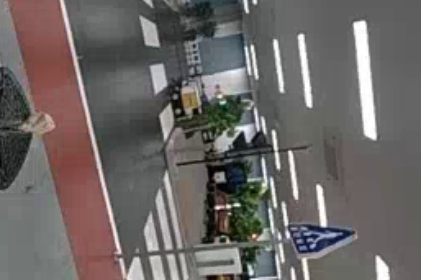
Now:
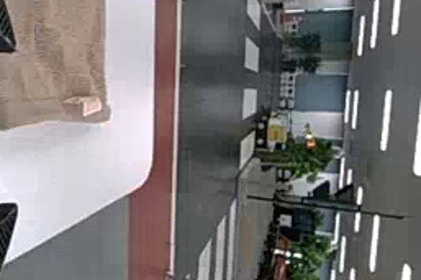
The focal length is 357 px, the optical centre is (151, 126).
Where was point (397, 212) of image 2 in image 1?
[302, 143]
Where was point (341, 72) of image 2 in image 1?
[236, 32]
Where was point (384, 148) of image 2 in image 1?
[282, 90]
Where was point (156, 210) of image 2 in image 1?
[88, 199]
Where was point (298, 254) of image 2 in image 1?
[237, 204]
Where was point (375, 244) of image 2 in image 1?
[294, 176]
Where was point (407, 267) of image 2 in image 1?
[319, 187]
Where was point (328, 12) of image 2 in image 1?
out of view
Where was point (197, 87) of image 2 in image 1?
[101, 75]
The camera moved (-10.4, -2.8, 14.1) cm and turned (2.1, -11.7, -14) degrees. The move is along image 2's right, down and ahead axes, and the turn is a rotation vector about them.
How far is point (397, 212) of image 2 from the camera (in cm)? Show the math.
Same point in image 1: (302, 143)
Lens distortion: small
With the camera's turn undone = (302, 143) rotated by (-2.1, 11.7, 14) degrees = (386, 209)
Parallax in x = 386 - 397 = -11 px
Pixels from centre = 386 - 151 = 235 px
Depth = (focal length · move right - pixels from centre · move ahead) / parallax = (357 · (-10.4) - 235 · 14.1) / (-11) = (-3712.8 - 3313.5) / (-11) = -7026.3 / (-11) = 638.8 cm
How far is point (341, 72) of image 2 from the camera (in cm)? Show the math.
Same point in image 1: (236, 32)
Lens distortion: small
With the camera's turn undone = (236, 32) rotated by (-2.1, 11.7, 14) degrees = (337, 73)
Parallax in x = 337 - 341 = -4 px, too small to triangulate
Depth by eye ≈ 1350.6 cm
